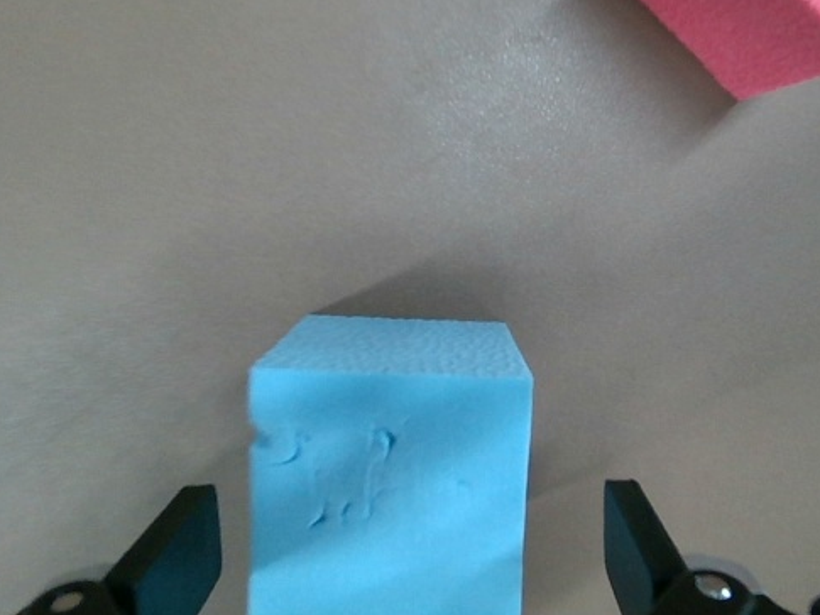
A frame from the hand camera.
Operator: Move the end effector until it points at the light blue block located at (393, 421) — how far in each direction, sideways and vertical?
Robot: 0.2 centimetres left and 2.8 centimetres up, then it's aligned.
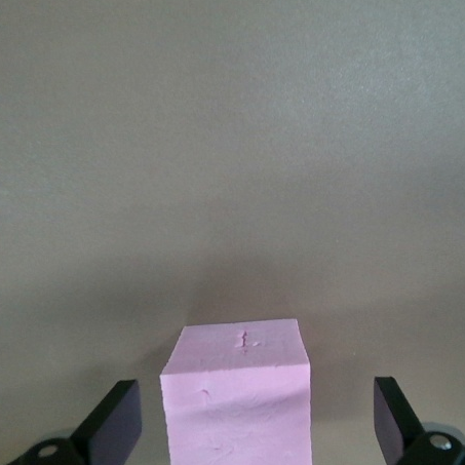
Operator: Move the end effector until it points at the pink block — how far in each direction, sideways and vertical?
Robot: 1.0 centimetres left and 0.1 centimetres up, then it's aligned.
